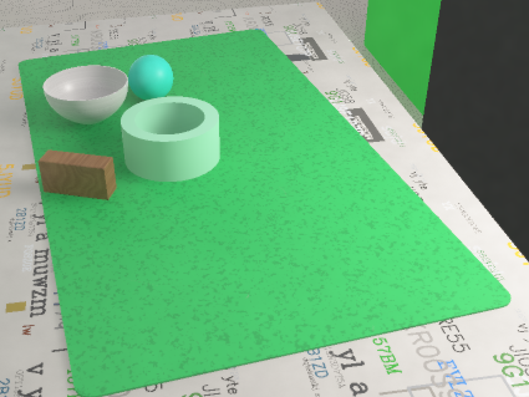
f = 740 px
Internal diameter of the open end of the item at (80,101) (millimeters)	99
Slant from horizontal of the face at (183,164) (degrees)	90
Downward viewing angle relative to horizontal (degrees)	33
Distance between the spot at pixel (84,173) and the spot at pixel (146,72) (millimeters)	215
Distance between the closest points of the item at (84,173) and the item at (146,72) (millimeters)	184
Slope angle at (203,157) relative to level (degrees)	90
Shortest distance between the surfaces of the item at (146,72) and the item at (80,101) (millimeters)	11
